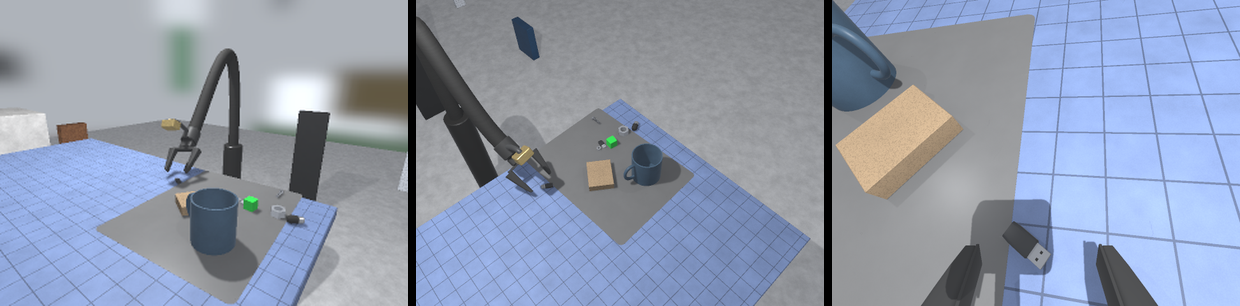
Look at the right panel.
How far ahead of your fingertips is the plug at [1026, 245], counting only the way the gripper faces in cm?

1.9 centimeters

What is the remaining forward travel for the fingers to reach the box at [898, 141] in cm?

8.8 centimeters

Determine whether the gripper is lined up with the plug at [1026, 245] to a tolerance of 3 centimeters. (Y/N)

Y

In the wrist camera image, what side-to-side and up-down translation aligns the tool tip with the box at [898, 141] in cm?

Left: 12.9 centimeters / up: 3.7 centimeters

